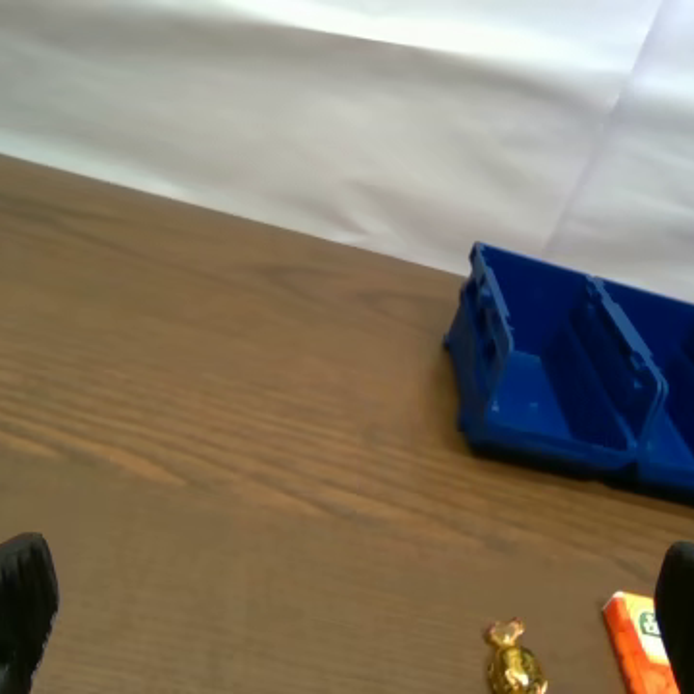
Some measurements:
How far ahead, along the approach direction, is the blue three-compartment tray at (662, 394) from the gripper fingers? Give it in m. The blue three-compartment tray at (662, 394) is 0.253 meters ahead.
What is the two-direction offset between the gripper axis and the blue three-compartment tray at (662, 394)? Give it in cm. To line the gripper up with the blue three-compartment tray at (662, 394) in its own frame, it should move 17.0 centimeters to the right and 11.2 centimeters down.
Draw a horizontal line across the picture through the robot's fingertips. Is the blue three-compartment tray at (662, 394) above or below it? In the picture, the blue three-compartment tray at (662, 394) is above the robot's fingertips.
